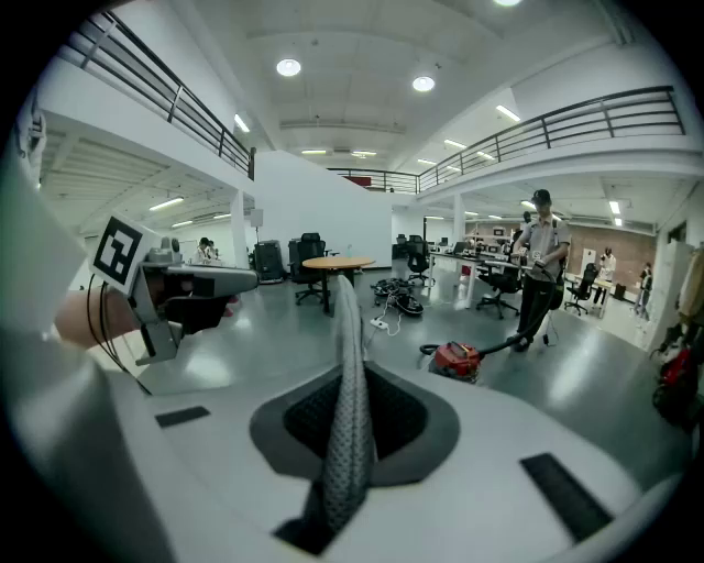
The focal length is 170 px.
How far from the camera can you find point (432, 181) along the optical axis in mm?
5820

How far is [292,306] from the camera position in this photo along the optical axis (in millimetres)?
2646

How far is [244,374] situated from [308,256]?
2188 millimetres

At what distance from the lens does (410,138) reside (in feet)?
19.30

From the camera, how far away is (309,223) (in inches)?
171.47

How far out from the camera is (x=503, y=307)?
7.340 feet

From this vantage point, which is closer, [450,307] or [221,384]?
[221,384]

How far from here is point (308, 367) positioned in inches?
52.68

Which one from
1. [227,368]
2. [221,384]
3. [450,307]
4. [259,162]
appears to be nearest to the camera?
[221,384]

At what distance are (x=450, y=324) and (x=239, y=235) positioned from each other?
4.66 m

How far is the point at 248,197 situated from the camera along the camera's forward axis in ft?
12.40

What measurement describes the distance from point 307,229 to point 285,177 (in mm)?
1626

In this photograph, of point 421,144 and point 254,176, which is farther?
point 421,144

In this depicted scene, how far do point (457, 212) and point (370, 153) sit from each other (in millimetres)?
6284

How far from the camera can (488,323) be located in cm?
182.8

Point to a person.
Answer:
(539,276)

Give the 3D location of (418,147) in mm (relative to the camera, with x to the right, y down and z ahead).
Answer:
(2541, -5659, 5778)

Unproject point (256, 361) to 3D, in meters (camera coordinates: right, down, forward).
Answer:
(-1.005, 0.803, 1.380)
